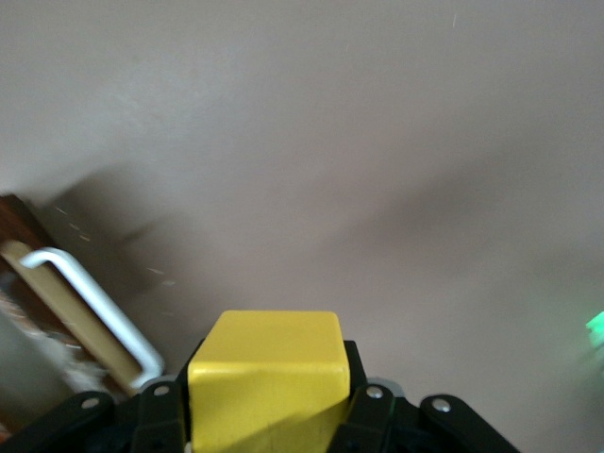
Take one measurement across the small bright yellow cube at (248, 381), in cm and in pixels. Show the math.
Physical span ≈ 5.2 cm
Edge pixels: (189, 381), (349, 381)
Span in pixels = 349 - 189 = 160 px
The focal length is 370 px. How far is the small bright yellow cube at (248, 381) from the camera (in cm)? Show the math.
Distance from the camera = focal length · physical span / span in pixels = 370 · 5.2 / 160 = 12.0 cm
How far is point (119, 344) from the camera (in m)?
0.375
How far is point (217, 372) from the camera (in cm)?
11.8
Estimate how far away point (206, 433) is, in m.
0.119
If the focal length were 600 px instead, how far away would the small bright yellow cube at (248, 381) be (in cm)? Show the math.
Distance from the camera = focal length · physical span / span in pixels = 600 · 5.2 / 160 = 19.5 cm
